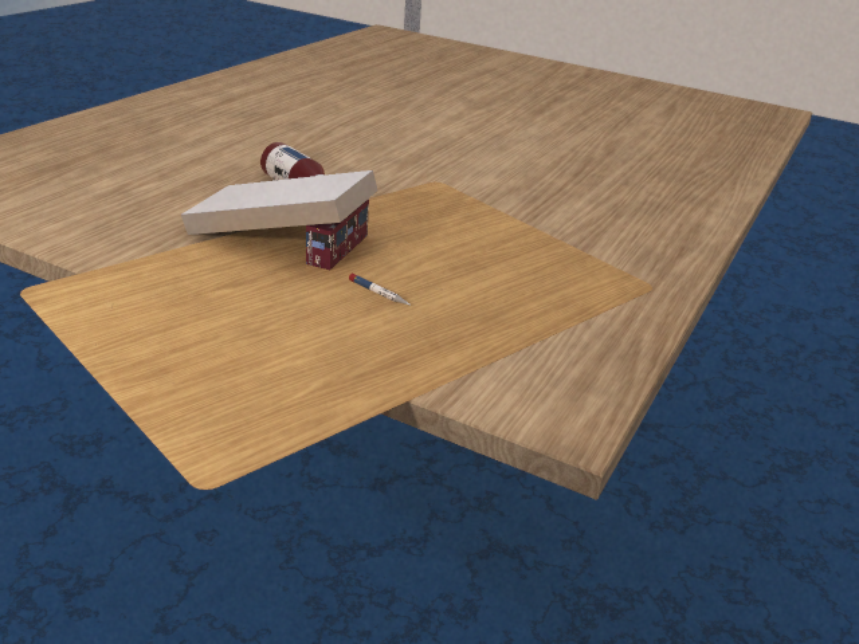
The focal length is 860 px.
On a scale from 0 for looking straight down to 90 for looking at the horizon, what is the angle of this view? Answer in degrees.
around 59 degrees
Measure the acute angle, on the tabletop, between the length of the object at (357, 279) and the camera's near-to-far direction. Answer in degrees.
around 53 degrees
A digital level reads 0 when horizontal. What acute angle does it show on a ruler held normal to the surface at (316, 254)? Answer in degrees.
around 0 degrees
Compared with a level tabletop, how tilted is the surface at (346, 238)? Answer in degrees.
around 90 degrees
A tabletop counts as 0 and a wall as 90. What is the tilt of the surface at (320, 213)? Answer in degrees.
around 90 degrees
